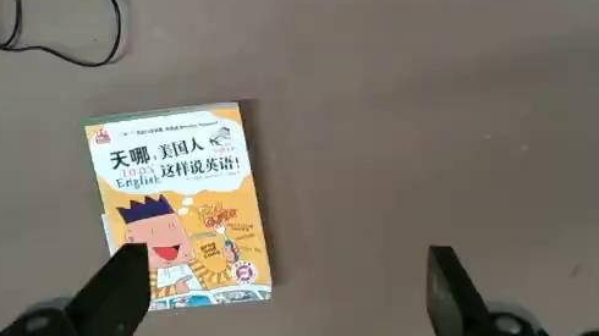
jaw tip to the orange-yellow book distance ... 42.0 cm
